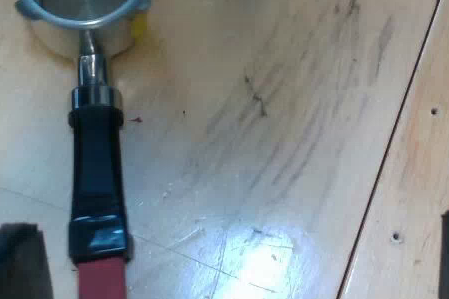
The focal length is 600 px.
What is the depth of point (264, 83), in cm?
32.0
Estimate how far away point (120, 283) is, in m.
0.272
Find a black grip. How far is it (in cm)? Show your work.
Position in the image: (97, 229)
Endpoints: (99, 105), (99, 258)
Apparent size = 258 - 105 = 153 px
Actual size: about 7.0 cm
Depth = focal length * actual size / apparent size = 600 * 7.0 / 153 = 27.5 cm
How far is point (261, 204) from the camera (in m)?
0.298
